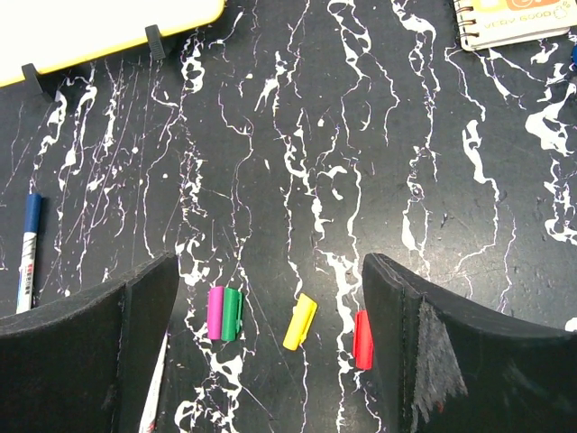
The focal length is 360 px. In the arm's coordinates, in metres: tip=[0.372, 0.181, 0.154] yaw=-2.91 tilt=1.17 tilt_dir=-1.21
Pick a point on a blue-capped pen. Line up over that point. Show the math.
Blue-capped pen: at (29, 248)
Spot straight below the gripper: (326, 286)
Error right in the picture ≈ -0.294 m
Error up in the picture ≈ 0.045 m
Picture right, in the arm's axes = (cos(yaw), sin(yaw)) = (cos(-2.91), sin(-2.91)) = (-0.973, -0.230)
Picture up, in the arm's axes = (-sin(yaw), cos(yaw)) = (0.230, -0.973)
Move = error right · picture right + error up · picture up = -0.294 · (-0.973, -0.230) + 0.045 · (0.230, -0.973) = (0.296, 0.024) m
New position = tip + move = (0.372, 0.181) + (0.296, 0.024) = (0.668, 0.205) m
Distance to move = √(0.296² + 0.024²) = 0.297 m
Already lined up (within 0.02 m)? 0.297 ≥ 0.02, so no
